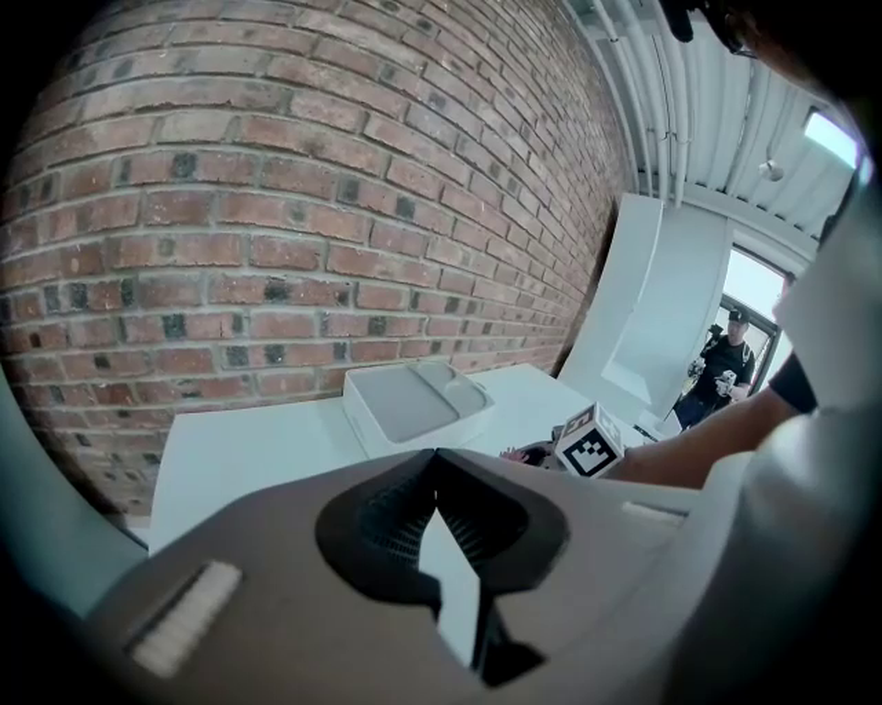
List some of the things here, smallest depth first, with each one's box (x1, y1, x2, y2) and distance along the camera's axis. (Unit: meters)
white fiducial marker cube: [554, 403, 623, 478], 0.210 m
white plastic tray: [343, 361, 493, 457], 0.323 m

